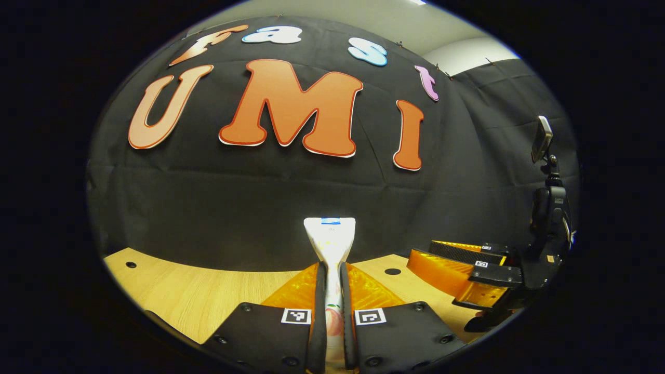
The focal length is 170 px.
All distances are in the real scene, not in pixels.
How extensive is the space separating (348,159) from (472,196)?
2.737 ft

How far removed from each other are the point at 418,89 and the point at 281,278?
1.063 m

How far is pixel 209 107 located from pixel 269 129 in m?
0.194

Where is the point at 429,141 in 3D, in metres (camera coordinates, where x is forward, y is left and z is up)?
(0.643, -0.448, 0.268)

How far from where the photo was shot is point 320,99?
1.376ft

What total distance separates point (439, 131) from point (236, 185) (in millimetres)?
914

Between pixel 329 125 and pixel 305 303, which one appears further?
pixel 329 125

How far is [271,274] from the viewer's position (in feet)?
1.390

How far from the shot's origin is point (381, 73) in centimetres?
50.8

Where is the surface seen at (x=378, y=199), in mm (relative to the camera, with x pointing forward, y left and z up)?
(547, -156, -25)

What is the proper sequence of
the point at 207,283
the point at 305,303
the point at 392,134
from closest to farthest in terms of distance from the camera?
1. the point at 305,303
2. the point at 207,283
3. the point at 392,134

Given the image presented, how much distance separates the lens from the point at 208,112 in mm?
291

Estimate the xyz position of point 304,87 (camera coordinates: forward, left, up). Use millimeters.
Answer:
(392, 83, 349)

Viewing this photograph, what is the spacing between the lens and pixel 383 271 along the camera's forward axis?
0.474 metres

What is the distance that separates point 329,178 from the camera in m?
0.473

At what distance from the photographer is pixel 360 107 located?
0.486 m

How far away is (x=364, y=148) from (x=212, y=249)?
1.893 feet

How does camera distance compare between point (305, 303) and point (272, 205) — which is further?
point (272, 205)

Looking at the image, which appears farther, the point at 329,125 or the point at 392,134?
the point at 392,134

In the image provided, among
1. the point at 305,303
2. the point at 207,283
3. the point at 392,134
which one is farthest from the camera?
the point at 392,134

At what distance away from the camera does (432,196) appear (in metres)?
0.698

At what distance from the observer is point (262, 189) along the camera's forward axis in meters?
0.395

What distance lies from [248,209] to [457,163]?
994 mm
